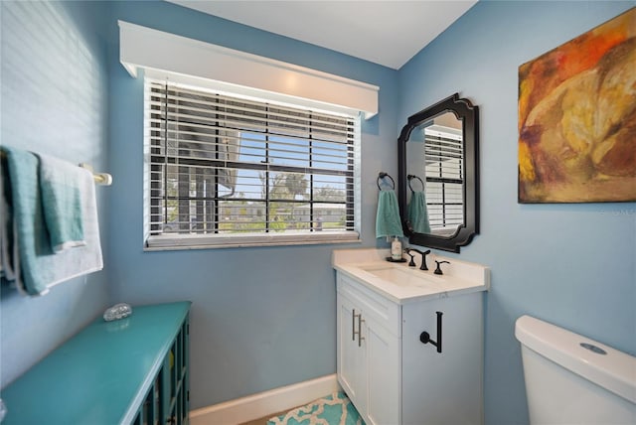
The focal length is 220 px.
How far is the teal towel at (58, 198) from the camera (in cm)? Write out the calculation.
Edge pixels: (47, 156), (57, 252)
Actual size ≈ 28.3 cm
Apparent size = √((57 − 47)² + (252 − 156)²) = 97 px
Distance from the camera = focal length × actual size ÷ apparent size = 220 × 28.3 ÷ 97 = 64.2 cm
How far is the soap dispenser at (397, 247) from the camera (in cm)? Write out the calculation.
Edge pixels: (396, 237), (396, 260)
Actual size ≈ 17.3 cm
Apparent size = 260 − 237 = 23 px
Distance from the camera = focal length × actual size ÷ apparent size = 220 × 17.3 ÷ 23 = 165.5 cm
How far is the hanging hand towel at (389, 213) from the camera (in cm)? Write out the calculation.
Edge pixels: (388, 188), (390, 237)
Actual size ≈ 35.6 cm
Apparent size = √((390 − 388)² + (237 − 188)²) = 49 px
Distance from the camera = focal length × actual size ÷ apparent size = 220 × 35.6 ÷ 49 = 159.8 cm
